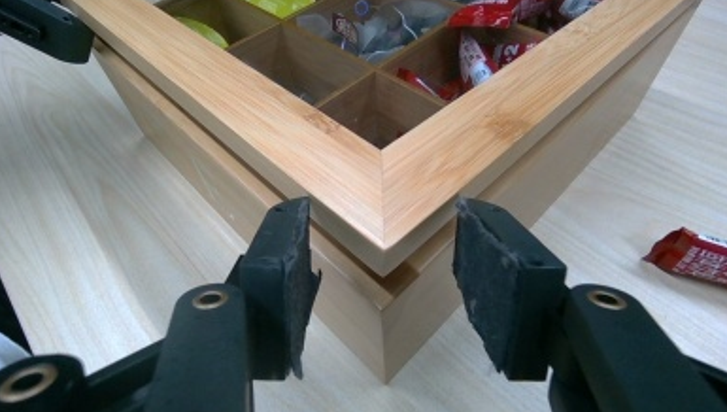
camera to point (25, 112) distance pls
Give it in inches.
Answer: Looks like 11.9 in.
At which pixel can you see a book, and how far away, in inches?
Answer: I don't see any book in this image.
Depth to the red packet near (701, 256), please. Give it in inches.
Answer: Roughly 7.0 in from the viewpoint.
